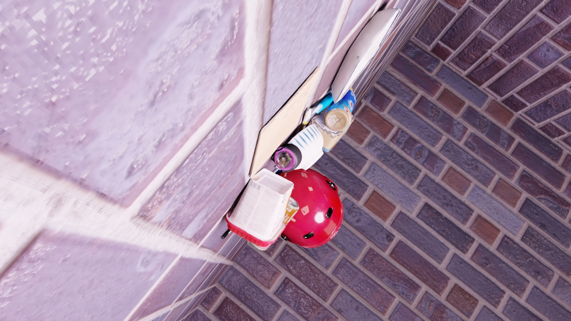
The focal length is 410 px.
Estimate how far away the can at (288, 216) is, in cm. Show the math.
Opposite edges: (297, 202), (255, 248)
Actual span ~ 15.8 cm
Apparent span = sqrt((297 - 255)**2 + (248 - 202)**2) = 62 px
Depth = focal length * actual span / apparent span = 410 * 15.8 / 62 = 104.5 cm
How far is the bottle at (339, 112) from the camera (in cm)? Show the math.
Opposite edges: (324, 122), (355, 96)
Actual span ~ 10.8 cm
Apparent span = sqrt((355 - 324)**2 + (122 - 96)**2) = 40 px
Depth = focal length * actual span / apparent span = 410 * 10.8 / 40 = 110.7 cm
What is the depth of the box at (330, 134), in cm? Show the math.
Opposite edges: (352, 118), (323, 151)
Actual span ~ 11.7 cm
Apparent span = sqrt((352 - 323)**2 + (151 - 118)**2) = 44 px
Depth = focal length * actual span / apparent span = 410 * 11.7 / 44 = 109.0 cm
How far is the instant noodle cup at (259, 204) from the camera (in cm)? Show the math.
Opposite edges: (284, 178), (244, 238)
Actual span ~ 15.0 cm
Apparent span = sqrt((284 - 244)**2 + (238 - 178)**2) = 72 px
Depth = focal length * actual span / apparent span = 410 * 15.0 / 72 = 85.4 cm
